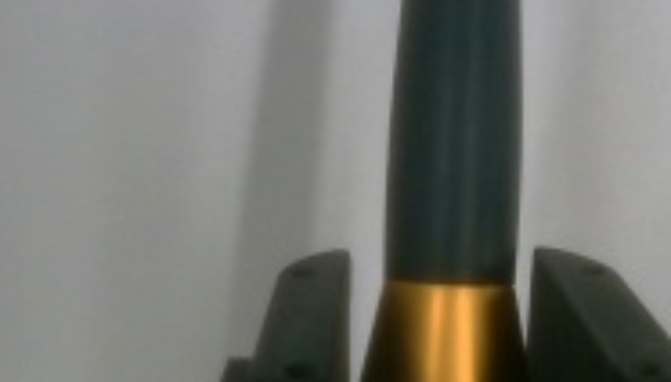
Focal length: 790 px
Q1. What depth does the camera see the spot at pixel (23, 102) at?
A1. The estimated depth of the spot at pixel (23, 102) from the camera is 0.183m.

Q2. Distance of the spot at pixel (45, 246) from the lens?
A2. The estimated depth of the spot at pixel (45, 246) from the camera is 0.189m.

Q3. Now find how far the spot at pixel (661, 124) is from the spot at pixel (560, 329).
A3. The vector from the spot at pixel (560, 329) to the spot at pixel (661, 124) has a length of 0.115m.

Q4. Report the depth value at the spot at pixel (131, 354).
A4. The photo places the spot at pixel (131, 354) at a depth of 0.194m.

